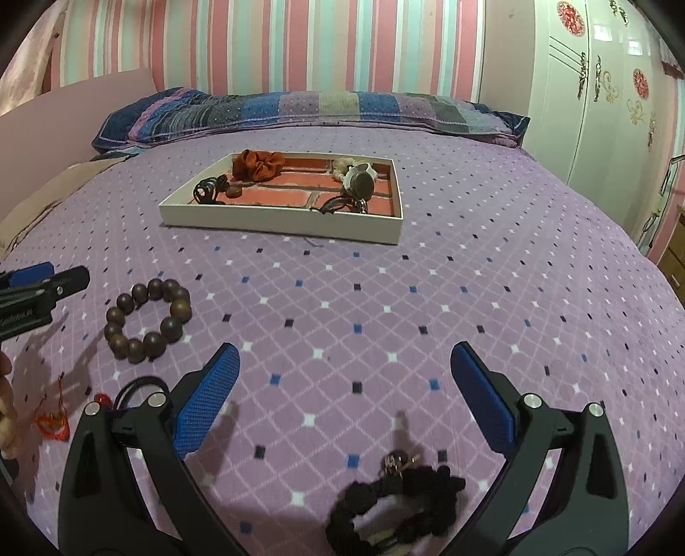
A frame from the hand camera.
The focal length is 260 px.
So how far away from us is the spot at pixel (282, 226) in this picture? ~30.2cm.
Range to the spot at pixel (316, 419)? ~14.1cm.
Is it more than 18cm from the camera to the spot at pixel (414, 185)? Write 1 for yes and 0 for no. 1
